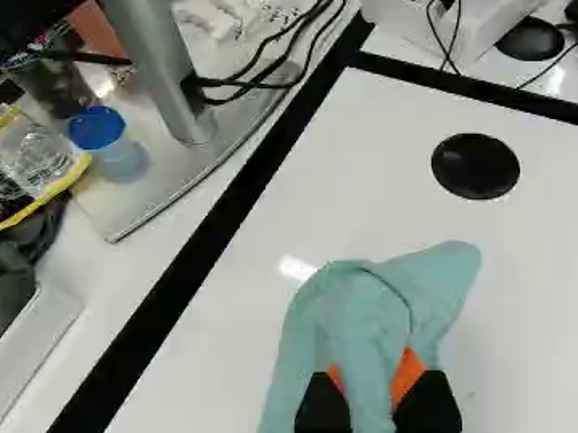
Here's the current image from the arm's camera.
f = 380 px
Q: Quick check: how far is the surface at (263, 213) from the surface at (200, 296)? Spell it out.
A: ten centimetres
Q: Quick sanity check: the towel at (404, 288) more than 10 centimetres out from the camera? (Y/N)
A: Y
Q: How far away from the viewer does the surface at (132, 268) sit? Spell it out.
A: forty-five centimetres
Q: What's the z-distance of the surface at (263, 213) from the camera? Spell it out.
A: thirty-nine centimetres
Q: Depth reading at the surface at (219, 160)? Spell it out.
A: fifty centimetres
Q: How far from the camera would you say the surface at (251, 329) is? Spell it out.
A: thirty-two centimetres
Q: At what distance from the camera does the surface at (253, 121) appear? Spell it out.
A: fifty-three centimetres
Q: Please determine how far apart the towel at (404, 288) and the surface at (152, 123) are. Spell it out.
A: forty-nine centimetres
